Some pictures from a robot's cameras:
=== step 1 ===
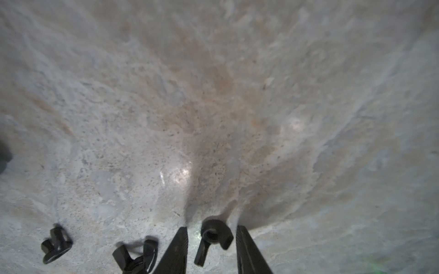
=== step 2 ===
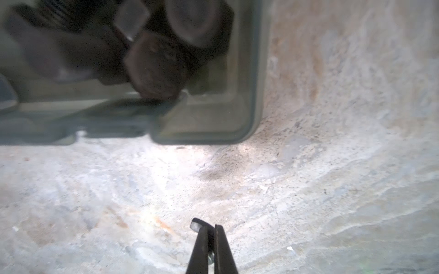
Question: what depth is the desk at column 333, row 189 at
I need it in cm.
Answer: 11.7 cm

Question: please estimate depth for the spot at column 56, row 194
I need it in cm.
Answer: 14.8 cm

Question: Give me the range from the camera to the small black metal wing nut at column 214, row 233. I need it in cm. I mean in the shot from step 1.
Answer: 10.0 cm

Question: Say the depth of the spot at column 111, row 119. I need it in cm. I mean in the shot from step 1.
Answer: 7.7 cm

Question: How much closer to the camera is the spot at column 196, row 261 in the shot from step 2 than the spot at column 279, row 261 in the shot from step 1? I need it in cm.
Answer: 4.8 cm

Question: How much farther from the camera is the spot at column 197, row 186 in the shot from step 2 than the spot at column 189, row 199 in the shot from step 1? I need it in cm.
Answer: 3.1 cm

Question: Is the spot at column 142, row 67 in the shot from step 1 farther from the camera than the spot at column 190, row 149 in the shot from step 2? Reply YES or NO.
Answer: NO

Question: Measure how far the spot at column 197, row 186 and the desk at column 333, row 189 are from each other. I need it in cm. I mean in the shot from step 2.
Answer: 10.5 cm

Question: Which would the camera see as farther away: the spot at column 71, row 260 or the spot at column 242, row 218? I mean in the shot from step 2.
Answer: the spot at column 71, row 260

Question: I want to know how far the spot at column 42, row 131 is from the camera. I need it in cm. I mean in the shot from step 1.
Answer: 8.5 cm

